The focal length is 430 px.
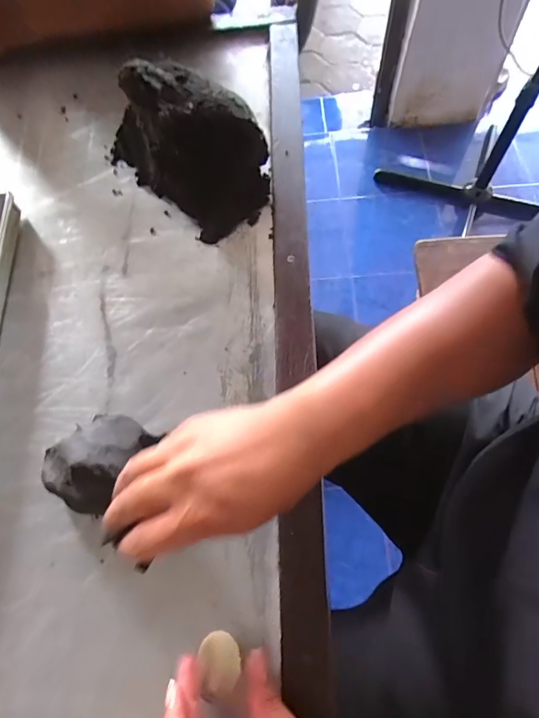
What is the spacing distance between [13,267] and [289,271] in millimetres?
303

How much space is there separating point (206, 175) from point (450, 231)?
3.710ft

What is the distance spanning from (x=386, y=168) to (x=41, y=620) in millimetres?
1423

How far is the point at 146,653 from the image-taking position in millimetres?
320

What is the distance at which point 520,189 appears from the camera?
1.301 m

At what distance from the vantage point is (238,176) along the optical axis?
0.453 metres

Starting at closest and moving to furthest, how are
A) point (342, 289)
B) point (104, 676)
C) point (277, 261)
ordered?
point (104, 676)
point (277, 261)
point (342, 289)

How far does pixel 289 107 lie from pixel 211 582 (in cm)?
50.4

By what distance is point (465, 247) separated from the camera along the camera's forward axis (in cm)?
70.3

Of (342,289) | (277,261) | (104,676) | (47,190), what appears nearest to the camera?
(104,676)

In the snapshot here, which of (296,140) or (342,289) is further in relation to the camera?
(342,289)

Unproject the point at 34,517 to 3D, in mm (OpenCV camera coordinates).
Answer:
(-201, 136, 366)

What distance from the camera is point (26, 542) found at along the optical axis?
360 mm

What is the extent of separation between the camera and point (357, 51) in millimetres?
1650

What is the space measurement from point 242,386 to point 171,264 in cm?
15.7

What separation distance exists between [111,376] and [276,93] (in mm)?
389

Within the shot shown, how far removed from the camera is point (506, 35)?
123.2 cm

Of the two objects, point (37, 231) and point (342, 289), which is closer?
point (37, 231)

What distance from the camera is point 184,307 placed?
432 mm

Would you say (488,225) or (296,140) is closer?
(296,140)

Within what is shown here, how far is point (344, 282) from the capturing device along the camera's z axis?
126.6 centimetres

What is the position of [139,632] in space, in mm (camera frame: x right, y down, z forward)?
(-100, 209, 326)

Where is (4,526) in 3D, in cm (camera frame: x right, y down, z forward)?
(-22.6, 14.3, 36.6)
